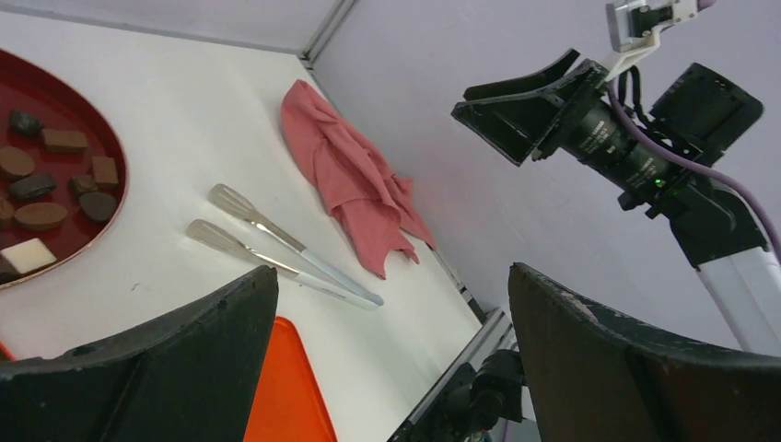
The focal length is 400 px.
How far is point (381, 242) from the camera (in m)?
0.681
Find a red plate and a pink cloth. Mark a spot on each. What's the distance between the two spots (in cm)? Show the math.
Red plate: pixel (33, 92), depth ≈ 44.4 cm
Pink cloth: pixel (367, 197), depth ≈ 66.6 cm
Gap across the image ≈ 37.5 cm
Depth gap = 66.6 − 44.4 = 22.2 cm
Straight-line distance = √(gap across the image² + depth gap²) = √(37.5² + 22.2²) = 43.6 cm
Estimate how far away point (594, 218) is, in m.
0.712
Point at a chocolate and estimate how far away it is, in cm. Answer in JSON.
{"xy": [33, 186], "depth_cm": 37.9}
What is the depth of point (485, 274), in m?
0.852
